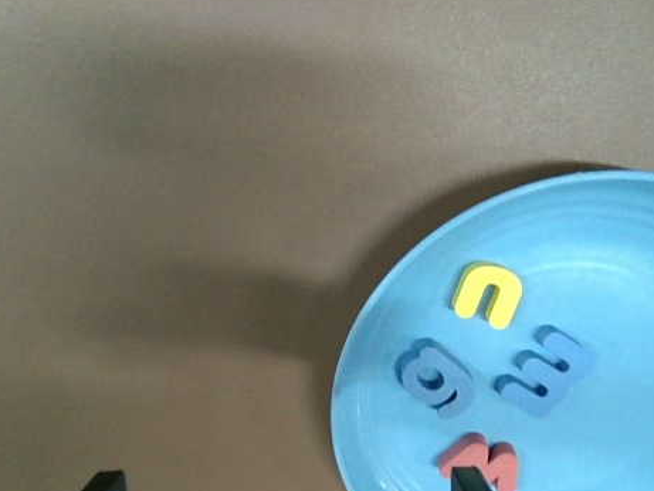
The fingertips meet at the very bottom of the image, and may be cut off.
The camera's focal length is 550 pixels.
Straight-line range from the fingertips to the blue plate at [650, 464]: 0.176 m.
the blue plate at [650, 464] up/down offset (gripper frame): Down: 0.033 m.
